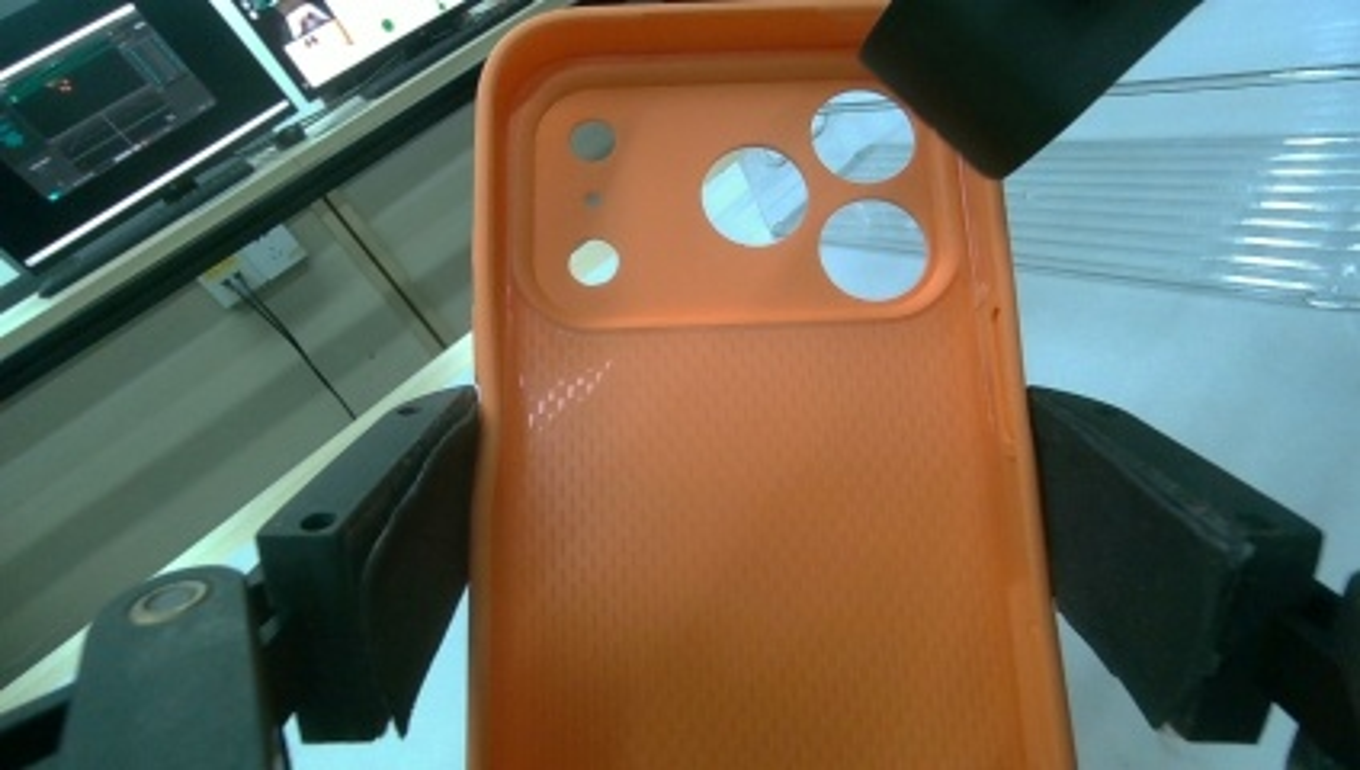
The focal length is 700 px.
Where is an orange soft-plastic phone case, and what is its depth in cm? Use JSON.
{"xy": [761, 585], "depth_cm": 9.0}
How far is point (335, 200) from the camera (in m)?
1.35
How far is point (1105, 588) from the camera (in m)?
0.07
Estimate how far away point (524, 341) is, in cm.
9.6
